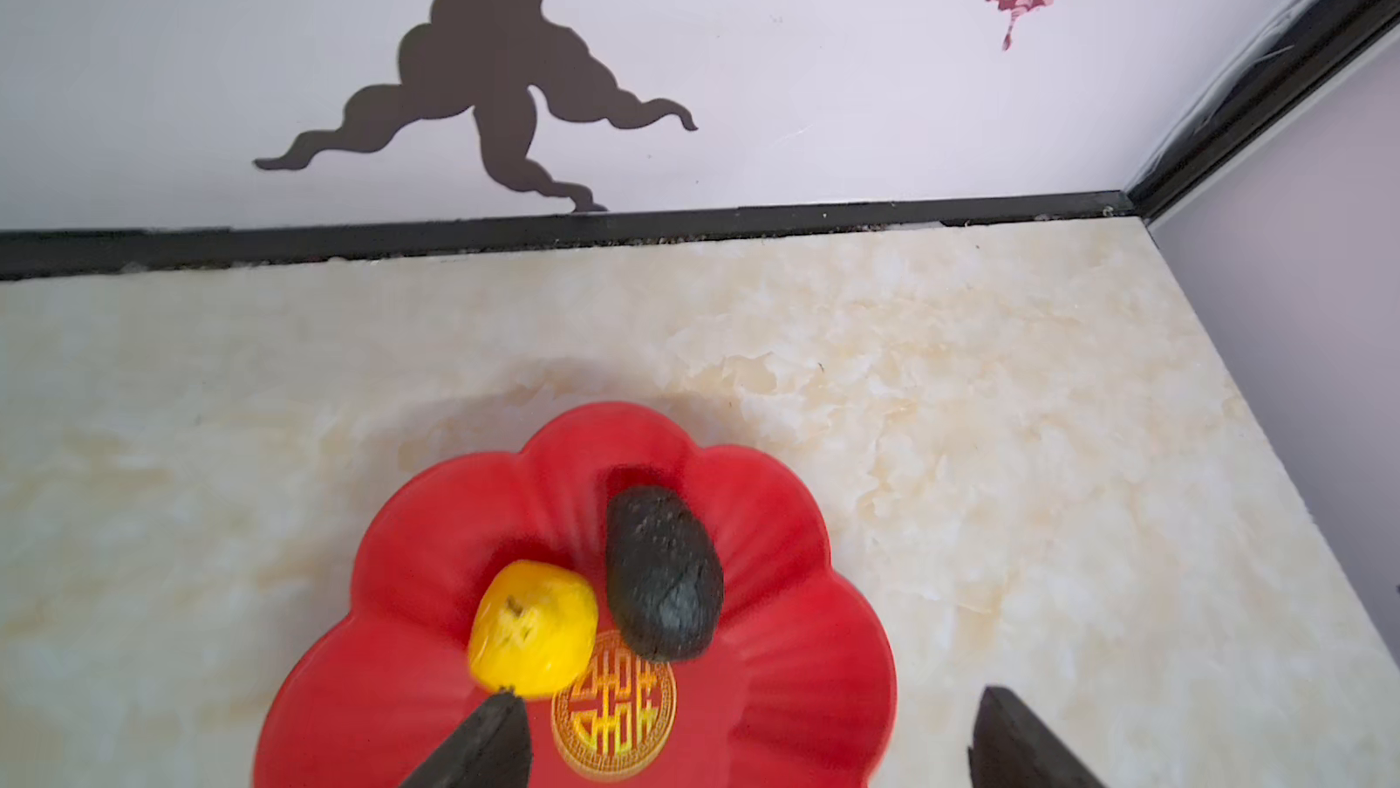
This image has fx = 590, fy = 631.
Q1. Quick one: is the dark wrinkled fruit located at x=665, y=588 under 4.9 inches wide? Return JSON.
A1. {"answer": true}

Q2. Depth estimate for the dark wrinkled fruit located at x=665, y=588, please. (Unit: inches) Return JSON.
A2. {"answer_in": 10.4}

